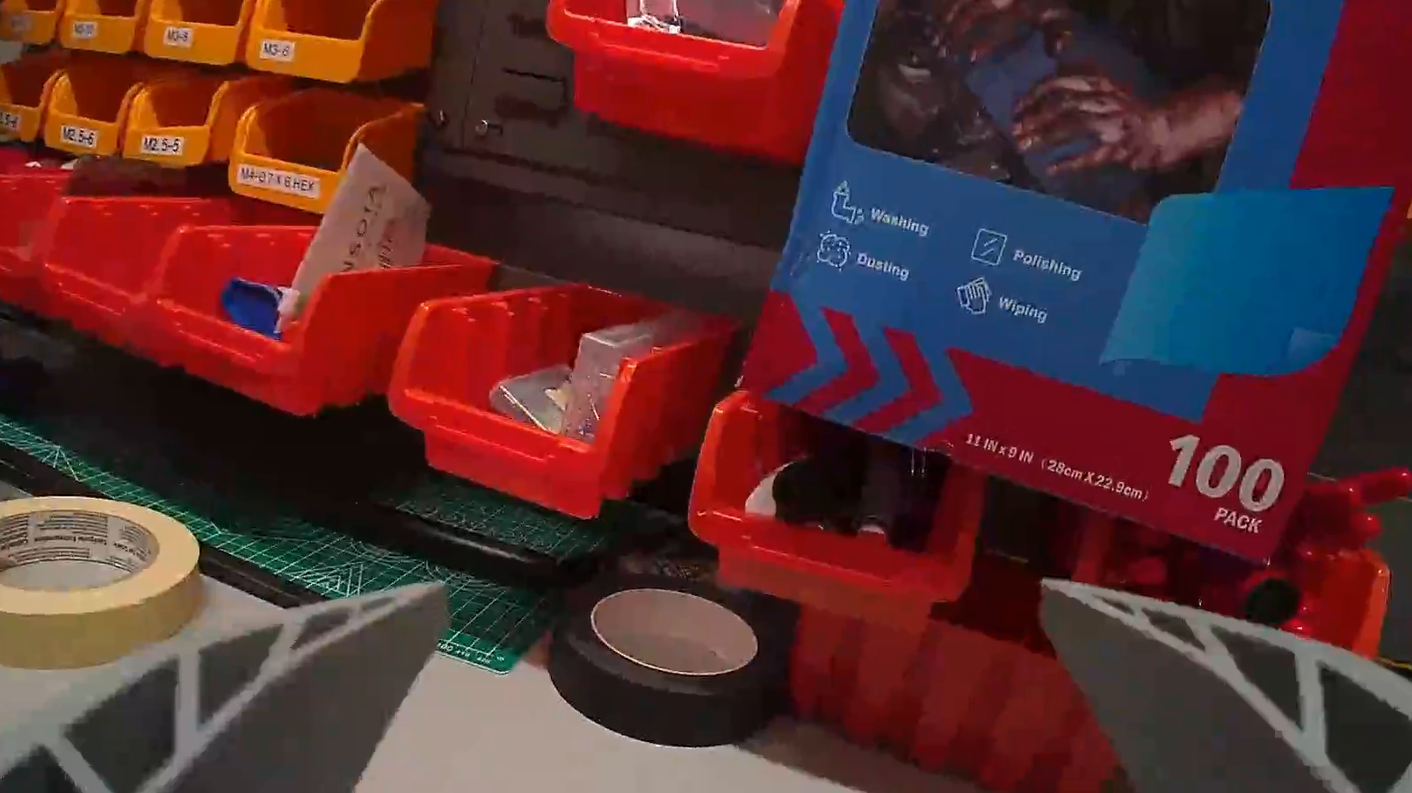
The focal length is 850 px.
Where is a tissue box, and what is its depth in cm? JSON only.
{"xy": [1148, 48], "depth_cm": 23.7}
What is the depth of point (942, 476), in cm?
34.4
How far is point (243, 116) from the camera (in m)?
0.501
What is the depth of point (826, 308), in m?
0.277
